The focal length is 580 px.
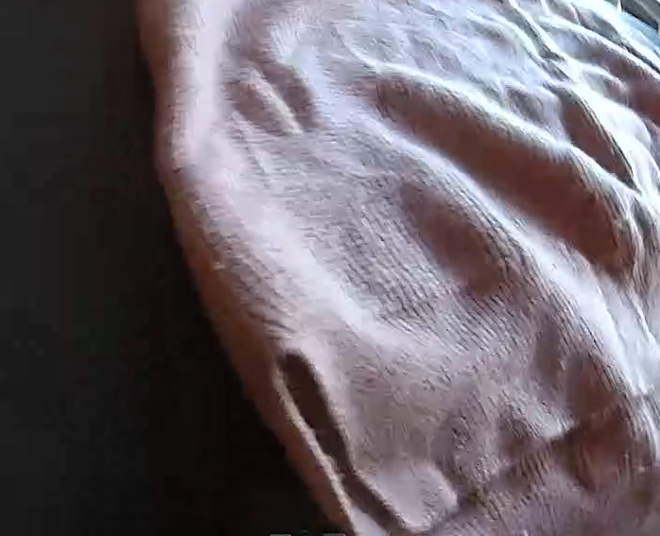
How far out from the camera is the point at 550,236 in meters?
0.216

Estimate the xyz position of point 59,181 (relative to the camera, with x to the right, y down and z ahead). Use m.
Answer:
(-0.086, -0.031, 0.173)

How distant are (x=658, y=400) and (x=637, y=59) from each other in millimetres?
321

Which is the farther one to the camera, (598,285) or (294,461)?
(598,285)

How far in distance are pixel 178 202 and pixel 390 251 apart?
0.224 ft

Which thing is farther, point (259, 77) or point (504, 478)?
point (259, 77)

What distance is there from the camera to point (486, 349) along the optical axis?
0.170m

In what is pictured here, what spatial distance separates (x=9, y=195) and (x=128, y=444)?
0.091 m

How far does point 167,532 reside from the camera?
0.419ft

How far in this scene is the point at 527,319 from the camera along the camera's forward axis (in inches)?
7.08

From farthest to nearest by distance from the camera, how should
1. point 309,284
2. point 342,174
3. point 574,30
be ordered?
point 574,30
point 342,174
point 309,284

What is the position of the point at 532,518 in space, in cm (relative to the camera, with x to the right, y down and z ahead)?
(5.8, 6.8, 14.5)

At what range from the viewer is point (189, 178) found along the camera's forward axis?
0.182 meters

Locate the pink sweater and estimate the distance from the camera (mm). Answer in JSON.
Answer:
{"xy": [506, 264], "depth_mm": 189}

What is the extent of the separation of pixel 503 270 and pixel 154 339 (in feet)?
0.370

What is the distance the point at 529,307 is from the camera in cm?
18.2

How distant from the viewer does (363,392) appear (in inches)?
5.78

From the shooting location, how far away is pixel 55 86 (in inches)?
7.82
